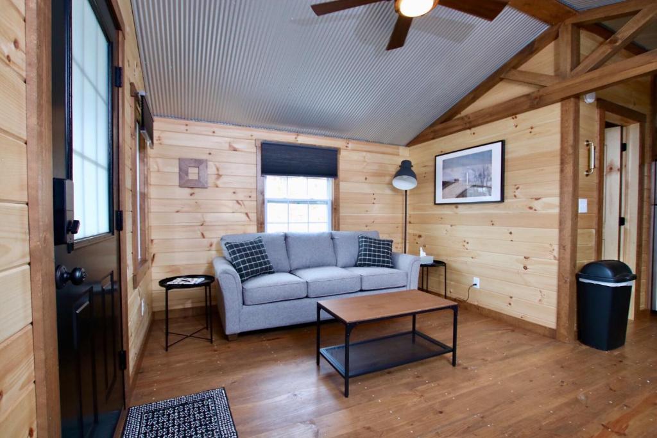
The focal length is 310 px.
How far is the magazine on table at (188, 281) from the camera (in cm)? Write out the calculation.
Edges: (169, 281), (204, 281)
Actual size: about 30.7 cm
Size in the image = 204 - 169 = 35 px
Depth = focal length * actual size / size in the image = 310 * 30.7 / 35 = 271.9 cm
